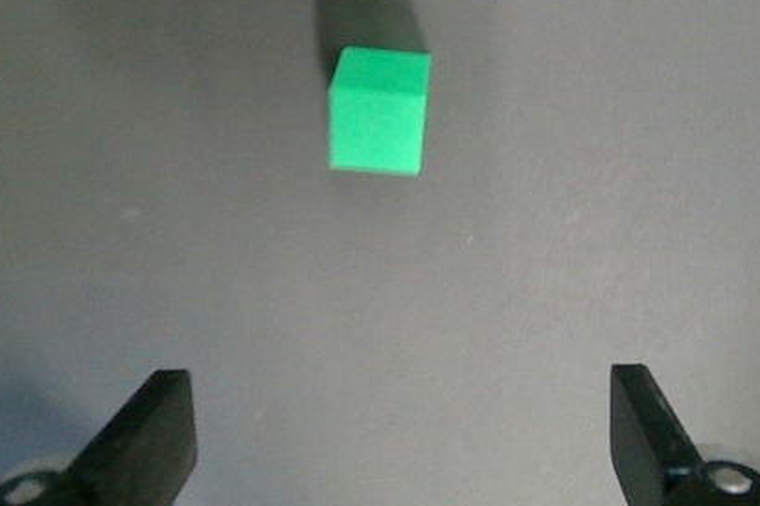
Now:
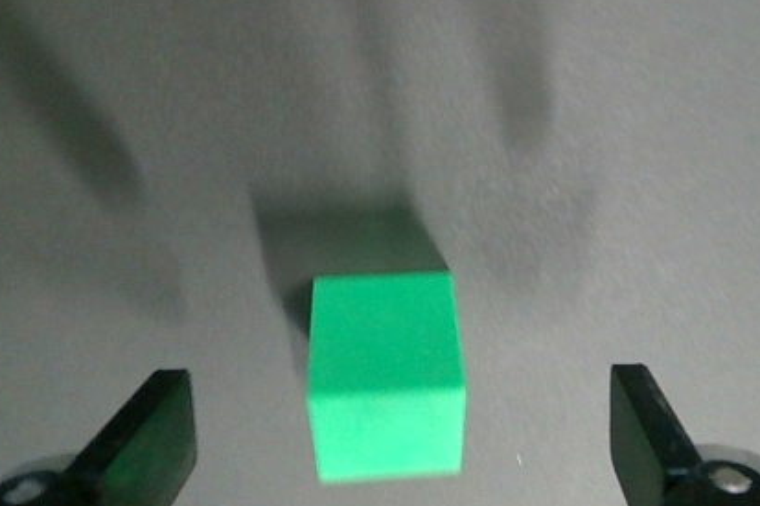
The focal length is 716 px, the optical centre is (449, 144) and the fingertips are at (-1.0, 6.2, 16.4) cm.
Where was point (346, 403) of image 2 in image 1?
[354, 97]
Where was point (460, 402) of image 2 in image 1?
[422, 111]
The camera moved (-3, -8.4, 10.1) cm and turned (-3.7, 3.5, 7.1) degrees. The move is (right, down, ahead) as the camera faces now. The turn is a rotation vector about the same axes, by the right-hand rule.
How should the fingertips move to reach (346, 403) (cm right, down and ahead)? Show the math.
In image 1: (354, 97)
Lens distortion: small
Corrected for the turn = (354, 97) rotated by (3.7, -3.5, -7.1) degrees = (300, 65)
Shift in y = 65 - 403 = -338 px
Pixels from centre = 65 - 144 = -79 px
Depth = (focal length * move down - pixels from centre * move ahead) / shift = (716 * (-8.4) - (-79) * 10.1) / (-338) = (-6014.4 - (-797.9)) / (-338) = -5216.5 / (-338) = 15.4 cm
Right of the camera = (x - centre x) * depth / focal length = (346 - 449) * 15.4 / 716 = -2.2 cm
Down from the camera = (y - centre y) * depth / focal length = (403 - 144) * 15.4 / 716 = 5.6 cm
Offset = (right, down, depth) - fingertips = (-2.2, 5.6, 15.4) - (-1.0, 6.2, 16.4) = (-1.2, -0.6, -1.0) cm
If I closed now, would that point be between the fingertips? yes
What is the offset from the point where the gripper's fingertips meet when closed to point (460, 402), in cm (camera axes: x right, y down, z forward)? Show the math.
In image 1: (422, 111)
Lens distortion: small
Corrected for the turn = (422, 111) rotated by (3.7, -3.5, -7.1) degrees = (371, 71)
Shift in y = 71 - 402 = -331 px
Pixels from centre = 71 - 144 = -73 px
Depth = (focal length * move down - pixels from centre * move ahead) / shift = (716 * (-8.4) - (-73) * 10.1) / (-331) = (-6014.4 - (-737.3)) / (-331) = -5277.1 / (-331) = 15.9 cm
Right of the camera = (x - centre x) * depth / focal length = (460 - 449) * 15.9 / 716 = 0.2 cm
Down from the camera = (y - centre y) * depth / focal length = (402 - 144) * 15.9 / 716 = 5.7 cm
Offset = (right, down, depth) - fingertips = (0.2, 5.7, 15.9) - (-1.0, 6.2, 16.4) = (1.2, -0.5, -0.5) cm
If I closed now, would that point be between the fingertips? yes
